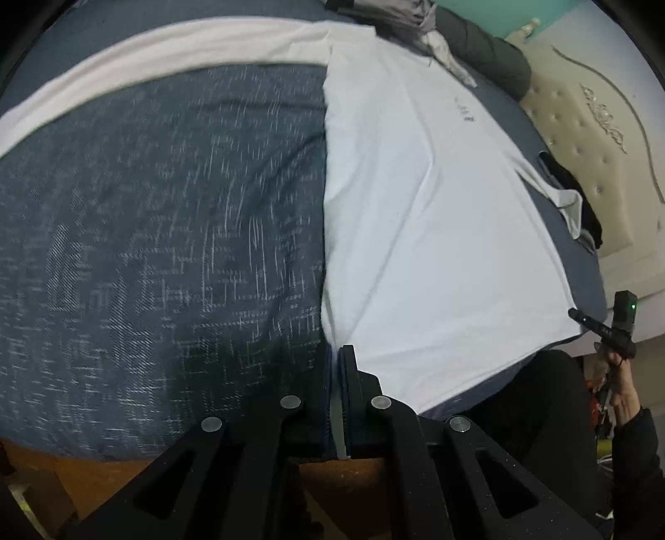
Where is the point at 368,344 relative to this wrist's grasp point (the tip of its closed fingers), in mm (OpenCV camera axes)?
(24, 7, 39)

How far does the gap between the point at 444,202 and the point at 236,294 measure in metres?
0.226

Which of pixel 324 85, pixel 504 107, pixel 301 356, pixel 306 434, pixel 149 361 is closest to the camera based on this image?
pixel 306 434

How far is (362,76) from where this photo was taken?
0.865 feet

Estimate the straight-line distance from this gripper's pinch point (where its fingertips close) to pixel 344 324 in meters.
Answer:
0.035

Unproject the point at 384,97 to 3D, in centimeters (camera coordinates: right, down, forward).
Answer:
(6.6, -24.4, 26.7)

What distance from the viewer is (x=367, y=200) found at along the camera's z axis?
19.8 centimetres

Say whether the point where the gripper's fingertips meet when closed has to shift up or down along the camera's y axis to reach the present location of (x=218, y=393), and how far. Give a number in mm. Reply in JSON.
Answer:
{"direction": "down", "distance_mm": 24}

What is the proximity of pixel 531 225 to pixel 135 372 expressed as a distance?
545 millimetres

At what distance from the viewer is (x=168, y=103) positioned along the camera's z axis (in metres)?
0.151

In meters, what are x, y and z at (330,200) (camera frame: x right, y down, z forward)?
(-0.003, -0.061, 0.182)

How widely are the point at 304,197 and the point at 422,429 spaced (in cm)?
15.8

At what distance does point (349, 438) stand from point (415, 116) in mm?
368

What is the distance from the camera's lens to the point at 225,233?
14.4 centimetres

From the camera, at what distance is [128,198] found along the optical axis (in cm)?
11.9

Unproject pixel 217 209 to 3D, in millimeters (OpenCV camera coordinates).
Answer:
(-74, -47, 146)

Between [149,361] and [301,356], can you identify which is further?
[301,356]

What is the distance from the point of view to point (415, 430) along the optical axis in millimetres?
65

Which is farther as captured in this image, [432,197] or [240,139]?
[432,197]

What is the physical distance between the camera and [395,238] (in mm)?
201

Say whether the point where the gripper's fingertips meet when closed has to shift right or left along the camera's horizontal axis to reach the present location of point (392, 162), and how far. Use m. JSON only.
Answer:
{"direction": "right", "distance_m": 0.059}

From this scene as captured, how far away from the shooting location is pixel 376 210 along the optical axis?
20.0 cm

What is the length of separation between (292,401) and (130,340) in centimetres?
9.9

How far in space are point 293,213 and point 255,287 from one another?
0.057 metres

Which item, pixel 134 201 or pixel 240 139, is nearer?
pixel 134 201

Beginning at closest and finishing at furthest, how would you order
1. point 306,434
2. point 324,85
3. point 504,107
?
point 306,434 < point 324,85 < point 504,107

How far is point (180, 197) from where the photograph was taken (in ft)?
0.449
